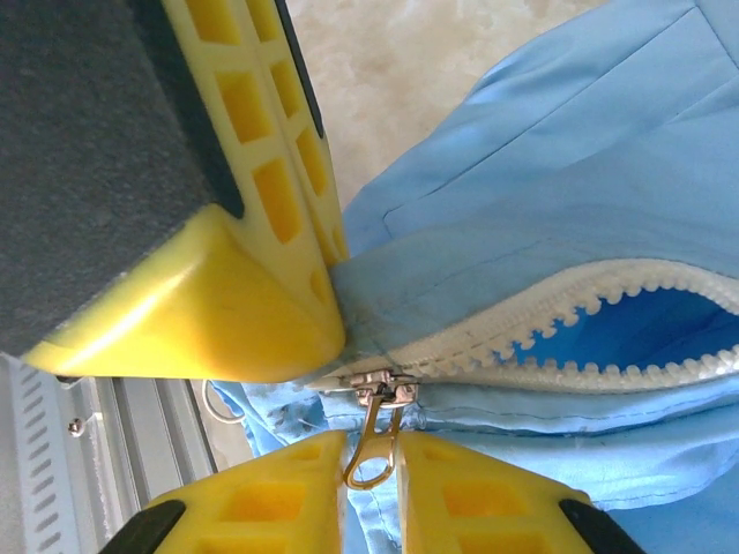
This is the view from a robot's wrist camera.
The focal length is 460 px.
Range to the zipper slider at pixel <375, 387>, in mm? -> 86 millimetres
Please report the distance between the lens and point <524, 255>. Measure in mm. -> 73 millimetres
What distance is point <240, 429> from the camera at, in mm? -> 238 millimetres
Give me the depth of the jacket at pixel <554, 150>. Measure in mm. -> 205 millimetres
